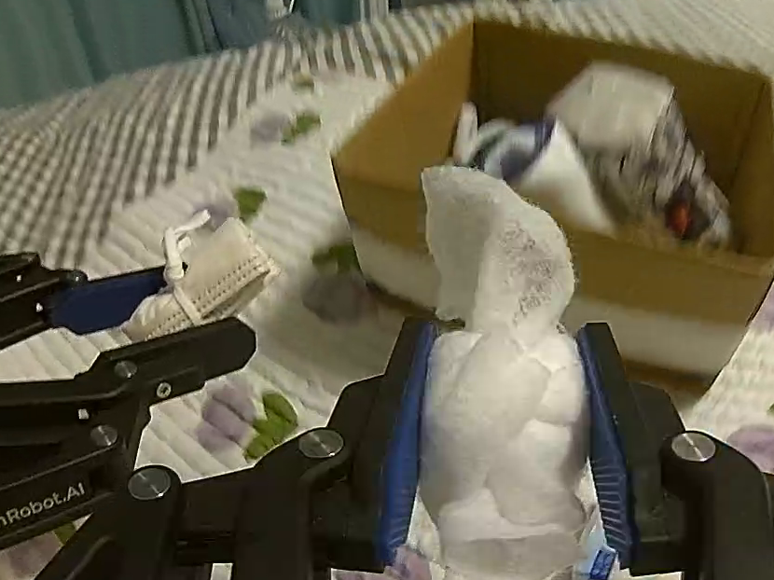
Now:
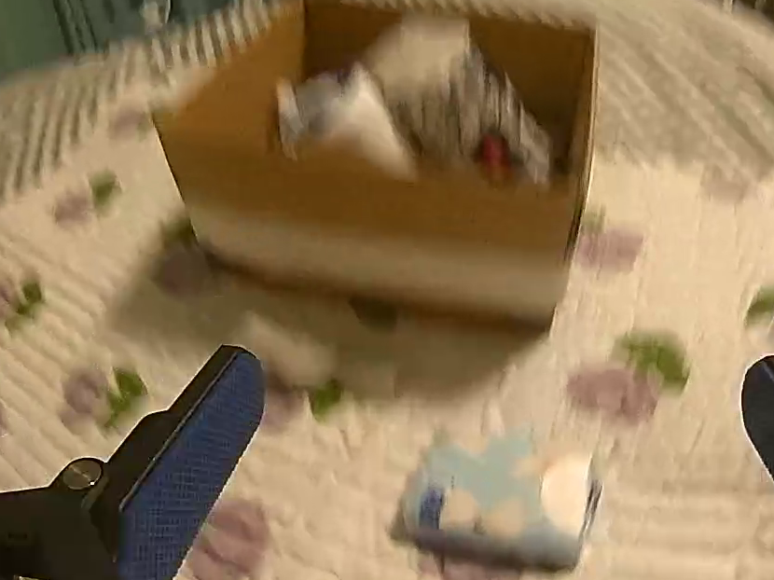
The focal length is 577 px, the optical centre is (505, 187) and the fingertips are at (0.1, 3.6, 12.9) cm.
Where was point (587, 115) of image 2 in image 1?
[770, 171]
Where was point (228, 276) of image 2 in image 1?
[388, 308]
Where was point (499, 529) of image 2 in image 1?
out of view
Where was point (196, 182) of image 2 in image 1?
[369, 213]
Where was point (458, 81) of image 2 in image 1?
[660, 141]
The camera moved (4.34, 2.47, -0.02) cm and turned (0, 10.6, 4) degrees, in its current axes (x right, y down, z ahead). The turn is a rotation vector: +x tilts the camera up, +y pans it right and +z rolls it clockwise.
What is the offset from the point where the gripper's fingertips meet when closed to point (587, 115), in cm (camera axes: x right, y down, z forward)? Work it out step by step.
Same point in image 1: (770, 171)
Lens distortion: too large to triangulate
Estimated depth ≈ 30.4 cm
Right of the camera = (x - centre x) * depth / focal length = (587 - 505) * 30.4 / 577 = 4.3 cm
Down from the camera = (y - centre y) * depth / focal length = (115 - 187) * 30.4 / 577 = -3.8 cm
Offset = (right, down, depth) - fingertips = (4.3, -3.8, 30.4) - (0.1, 3.6, 12.9) = (4.2, -7.4, 17.5) cm
If I closed now, would that point be between the fingertips? no
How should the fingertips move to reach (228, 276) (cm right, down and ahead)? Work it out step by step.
Same point in image 1: (388, 308)
Lens distortion: too large to triangulate
Estimated depth ≈ 32.8 cm
Right of the camera ≈ -17.3 cm
Down from the camera ≈ 5.6 cm
Offset = (right, down, depth) - fingertips = (-17.3, 5.6, 32.8) - (0.1, 3.6, 12.9) = (-17.4, 2.0, 19.9) cm
If I closed now, would that point be between the fingertips? no
